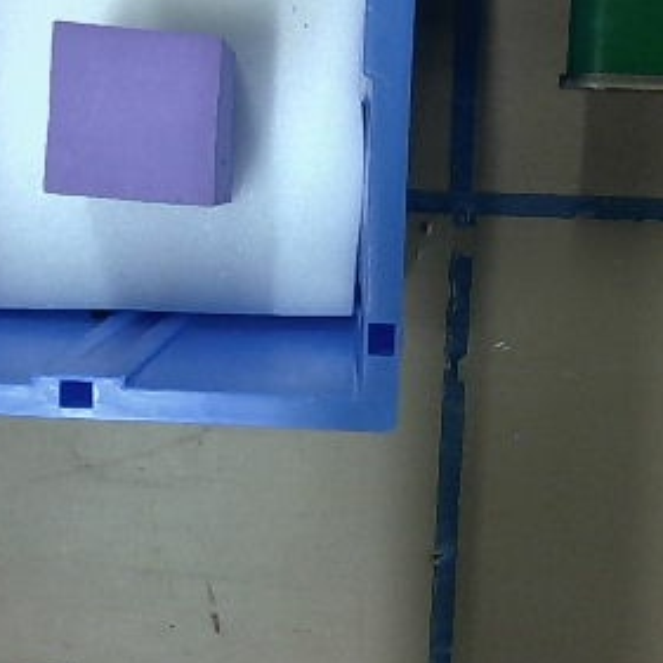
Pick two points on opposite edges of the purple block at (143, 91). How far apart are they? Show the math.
Actual span ≈ 5.9 cm
Endpoints: (137, 202), (147, 30)
Span in the image = √((147 − 137)² + (202 − 30)²) = 172 px
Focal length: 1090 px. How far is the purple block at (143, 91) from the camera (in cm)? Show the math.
Depth = focal length × actual span ÷ span in the image = 1090 × 5.9 ÷ 172 = 37.4 cm
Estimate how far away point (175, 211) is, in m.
0.440
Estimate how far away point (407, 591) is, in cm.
48.7
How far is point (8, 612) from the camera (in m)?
0.498
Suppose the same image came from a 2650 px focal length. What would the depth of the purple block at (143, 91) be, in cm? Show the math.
Depth = focal length × actual span ÷ span in the image = 2650 × 5.9 ÷ 172 = 90.9 cm
